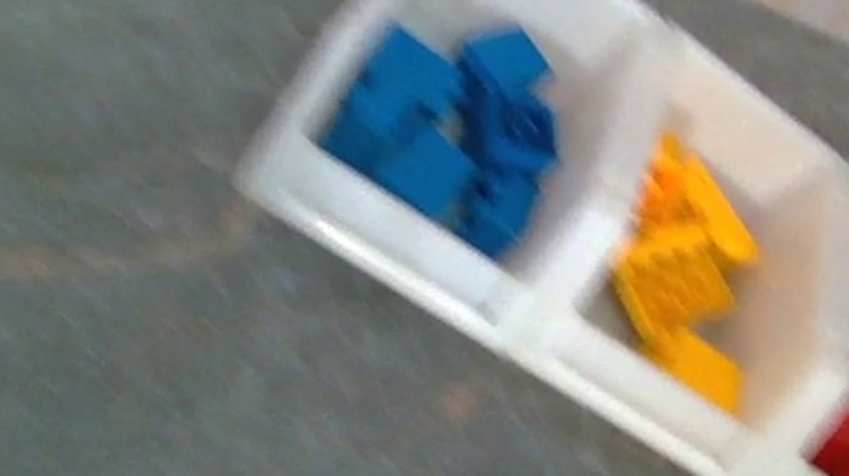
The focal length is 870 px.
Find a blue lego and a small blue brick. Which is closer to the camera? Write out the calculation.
Blue lego: pixel (426, 172), depth ≈ 35.5 cm
Small blue brick: pixel (506, 62), depth ≈ 41.3 cm
Compare the depths: 35.5 < 41.3
Closer to the camera: blue lego
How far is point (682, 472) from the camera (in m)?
0.396
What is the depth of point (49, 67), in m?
0.325
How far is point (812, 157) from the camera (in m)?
0.444
